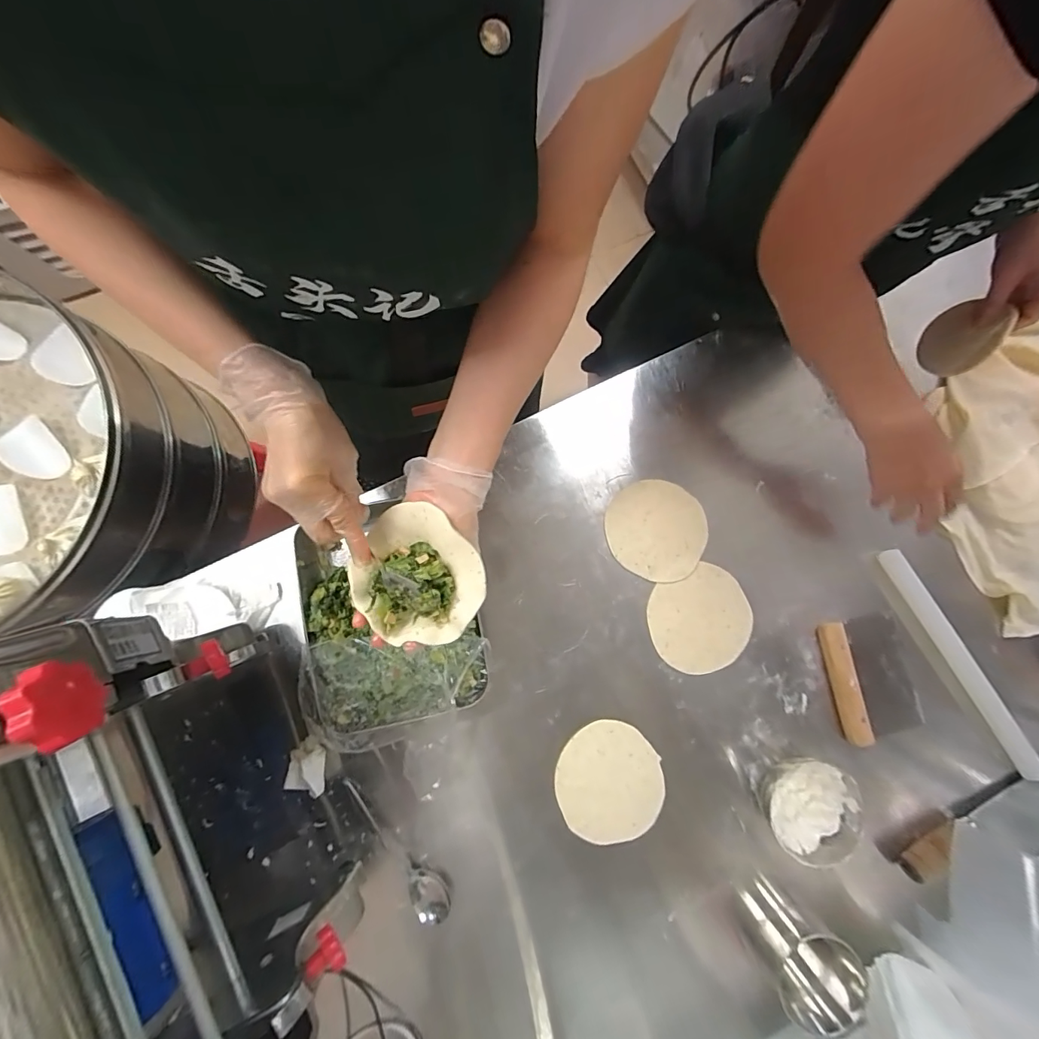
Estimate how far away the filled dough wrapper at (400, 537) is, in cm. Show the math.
Opposite edges: (418, 501), (418, 644)
Real span across the view ≈ 12.4 cm
Span in the image = 644 - 501 = 143 px
Focal length ≈ 440 px
Distance = focal length × real span / span in the image = 440 × 12.4 / 143 = 38.2 cm
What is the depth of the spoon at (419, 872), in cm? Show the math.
Opposite edges: (350, 778), (432, 925)
Real span across the view ≈ 19.7 cm
Span in the image = √((432 - 350)² + (925 - 778)²) = 168 px
Distance = focal length × real span / span in the image = 440 × 19.7 / 168 = 51.6 cm
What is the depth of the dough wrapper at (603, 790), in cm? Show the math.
Opposite edges: (606, 719), (606, 846)
Real span across the view ≈ 15.7 cm
Span in the image = 846 - 719 = 127 px
Distance = focal length × real span / span in the image = 440 × 15.7 / 127 = 54.4 cm
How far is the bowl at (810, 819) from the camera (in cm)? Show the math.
Opposite edges: (810, 758), (810, 866)
Real span across the view ≈ 12.8 cm
Span in the image = 866 - 758 = 108 px
Distance = focal length × real span / span in the image = 440 × 12.8 / 108 = 52.1 cm
